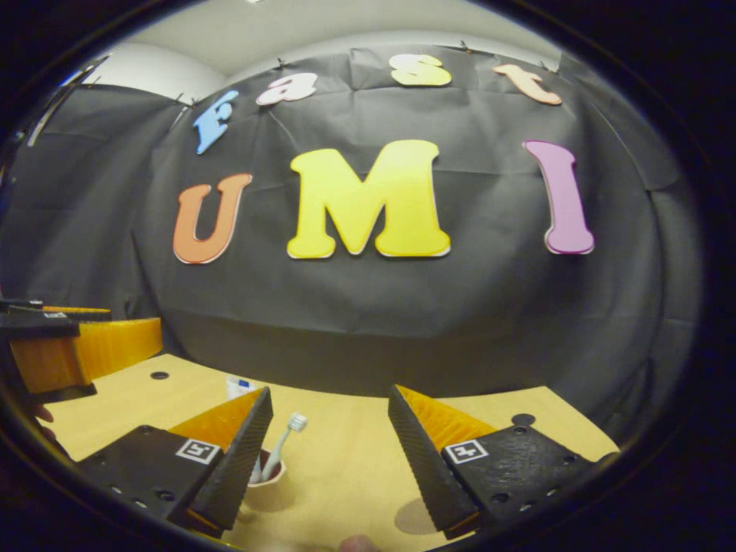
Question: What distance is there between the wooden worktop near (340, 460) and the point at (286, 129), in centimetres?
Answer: 87.4 centimetres

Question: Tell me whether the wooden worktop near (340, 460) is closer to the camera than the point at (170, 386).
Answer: yes

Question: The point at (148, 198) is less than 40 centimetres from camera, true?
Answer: no

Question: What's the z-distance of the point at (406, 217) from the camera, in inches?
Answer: 19.6 inches

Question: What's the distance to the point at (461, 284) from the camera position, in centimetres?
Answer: 45.2 centimetres

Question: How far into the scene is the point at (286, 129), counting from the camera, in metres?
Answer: 0.571 metres

